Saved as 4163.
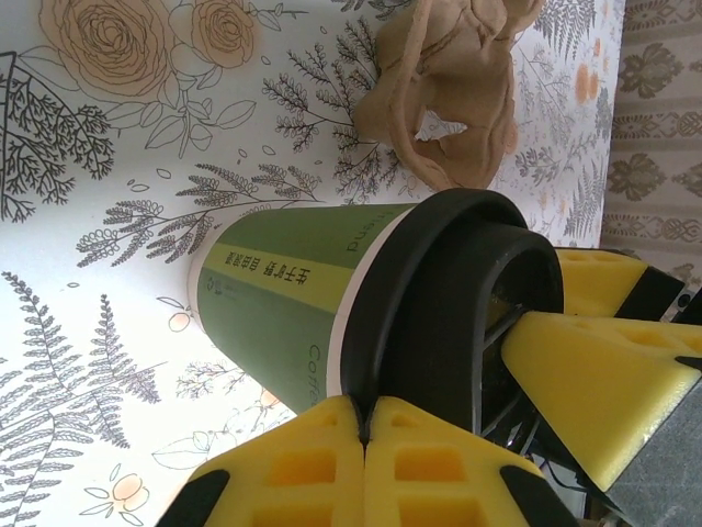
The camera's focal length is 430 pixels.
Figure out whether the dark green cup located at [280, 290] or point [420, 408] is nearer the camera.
point [420, 408]
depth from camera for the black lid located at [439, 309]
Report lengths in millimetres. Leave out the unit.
92
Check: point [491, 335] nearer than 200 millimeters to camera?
Yep.
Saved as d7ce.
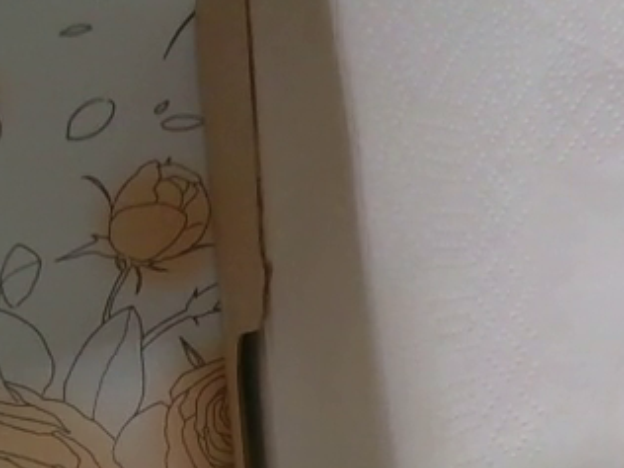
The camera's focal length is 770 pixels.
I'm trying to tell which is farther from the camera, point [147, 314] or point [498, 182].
point [147, 314]
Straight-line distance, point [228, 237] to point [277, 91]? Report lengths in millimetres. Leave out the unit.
29
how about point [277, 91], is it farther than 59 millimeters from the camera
Yep.
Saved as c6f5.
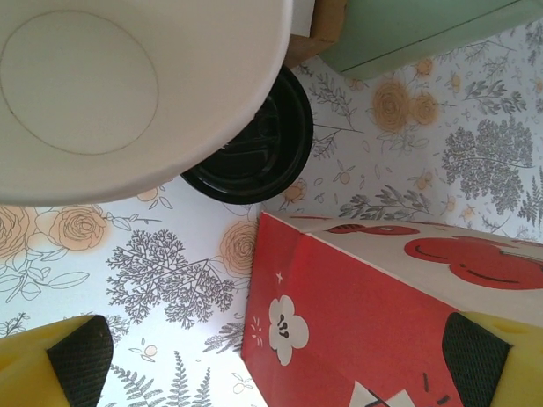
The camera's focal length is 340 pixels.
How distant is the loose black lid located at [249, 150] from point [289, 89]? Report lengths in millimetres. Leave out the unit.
45
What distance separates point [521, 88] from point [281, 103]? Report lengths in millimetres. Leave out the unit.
323
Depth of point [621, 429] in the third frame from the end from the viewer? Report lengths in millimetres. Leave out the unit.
95
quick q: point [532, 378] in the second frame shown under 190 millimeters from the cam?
Yep.
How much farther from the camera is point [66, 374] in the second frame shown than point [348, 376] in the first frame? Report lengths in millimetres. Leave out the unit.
39
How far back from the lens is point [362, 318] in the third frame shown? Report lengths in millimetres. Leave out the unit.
141
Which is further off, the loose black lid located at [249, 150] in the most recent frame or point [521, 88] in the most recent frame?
point [521, 88] in the most recent frame
